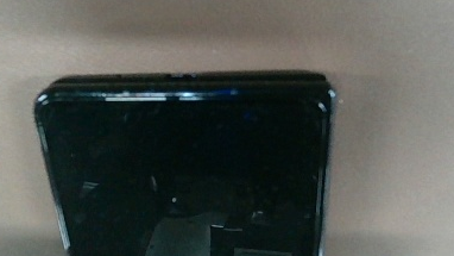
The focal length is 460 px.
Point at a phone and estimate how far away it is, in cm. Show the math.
Location: (187, 178)
Edges: (64, 246), (320, 246)
Size in pixels = 320 - 64 = 256 px
Real size ≈ 7.1 cm
Distance from the camera = focal length * real size / size in pixels = 460 * 7.1 / 256 = 12.8 cm
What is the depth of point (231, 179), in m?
0.117
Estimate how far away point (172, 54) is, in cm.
11.1
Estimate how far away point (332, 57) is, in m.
0.112
